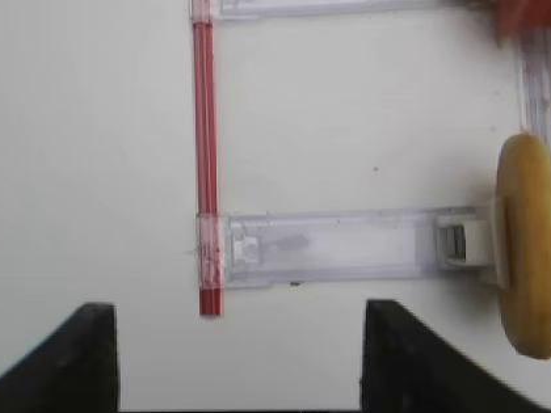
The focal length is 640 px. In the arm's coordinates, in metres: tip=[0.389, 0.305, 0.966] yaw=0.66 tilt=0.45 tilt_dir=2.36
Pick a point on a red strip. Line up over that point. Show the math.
Red strip: at (210, 294)
Spot straight below the gripper: (259, 280)
Gap right in the image ≈ -0.026 m
Gap up in the image ≈ -0.007 m
Image right, in the arm's axes = (cos(yaw), sin(yaw)) = (cos(0.66), sin(0.66)) = (0.790, 0.613)
Image up, in the arm's axes = (-sin(yaw), cos(yaw)) = (-0.613, 0.790)
Move = gap right × image right + gap up × image up = -0.026 × (0.790, 0.613) + (-0.007) × (-0.613, 0.790) = (-0.016, -0.021) m
Goal = tip + move = (0.389, 0.305) + (-0.016, -0.021) = (0.373, 0.284) m
Distance to move = √((-0.016)² + (-0.021)²) = 0.026 m
Lined up before the move (within 0.02 m)? 0.026 ≥ 0.02, so no
